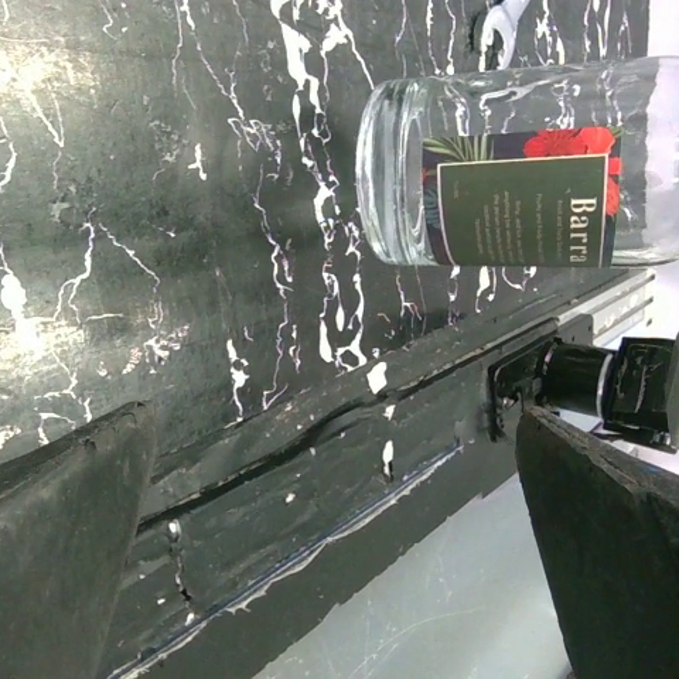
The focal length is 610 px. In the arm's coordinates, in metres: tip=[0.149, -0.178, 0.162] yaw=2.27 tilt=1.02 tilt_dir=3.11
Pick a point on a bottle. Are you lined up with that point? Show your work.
Bottle: at (546, 170)
Where the gripper would land if lowered straight down: (62, 341)
Gap right in the picture ≈ 0.133 m
Gap up in the picture ≈ 0.068 m
Picture right, in the arm's axes = (cos(yaw), sin(yaw)) = (cos(2.27), sin(2.27)) = (-0.644, 0.765)
Picture up, in the arm's axes = (-sin(yaw), cos(yaw)) = (-0.765, -0.644)
Move = gap right × picture right + gap up × picture up = 0.133 × (-0.644, 0.765) + 0.068 × (-0.765, -0.644) = (-0.138, 0.058) m
New position = tip + move = (0.149, -0.178) + (-0.138, 0.058) = (0.011, -0.120) m
Length of the move = √((-0.138)² + 0.058²) = 0.150 m
Lined up (within 0.02 m)? 0.150 ≥ 0.02, so no
